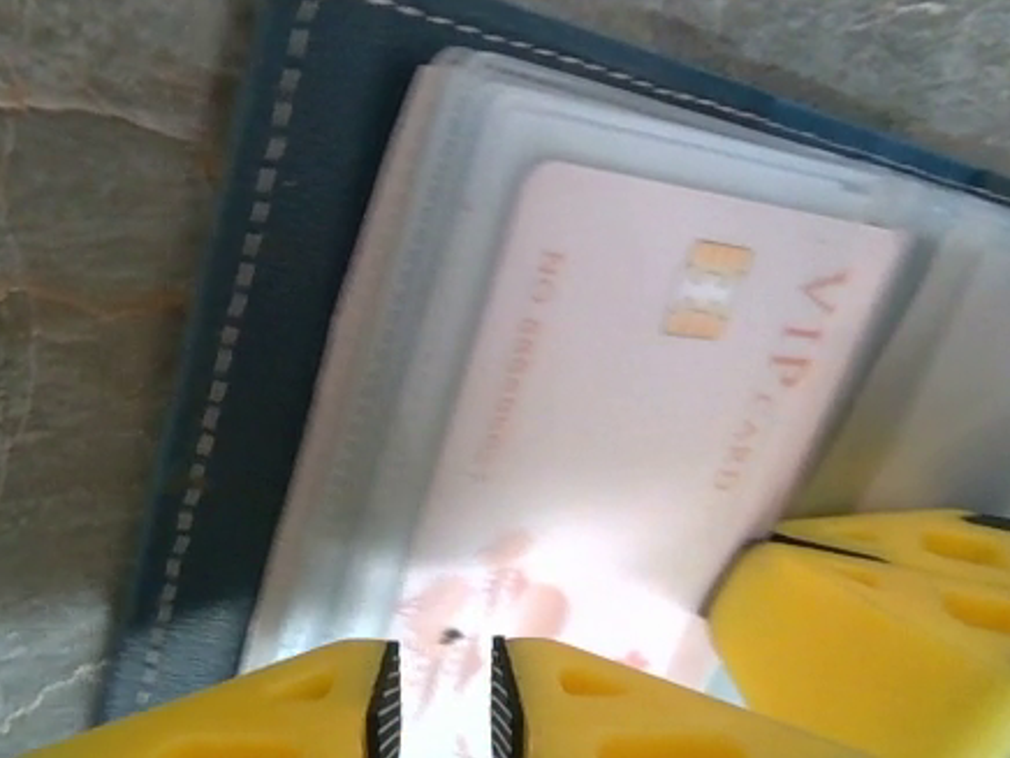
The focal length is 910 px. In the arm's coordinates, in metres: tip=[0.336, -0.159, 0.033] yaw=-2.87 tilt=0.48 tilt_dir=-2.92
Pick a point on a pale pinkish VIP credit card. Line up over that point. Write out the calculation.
Pale pinkish VIP credit card: at (631, 413)
Going straight down, the gripper lands at: (395, 605)
Gap right in the image ≈ 0.030 m
Gap up in the image ≈ 0.018 m
Image right, in the arm's axes = (cos(yaw), sin(yaw)) = (cos(-2.87), sin(-2.87)) = (-0.963, -0.268)
Image up, in the arm's axes = (-sin(yaw), cos(yaw)) = (0.268, -0.963)
Move = gap right · image right + gap up · image up = 0.030 · (-0.963, -0.268) + 0.018 · (0.268, -0.963) = (-0.024, -0.025) m
New position = tip + move = (0.336, -0.159) + (-0.024, -0.025) = (0.312, -0.184) m
Length of the move = √((-0.024)² + (-0.025)²) = 0.035 m
Already lined up (within 0.02 m)? 0.035 ≥ 0.02, so no
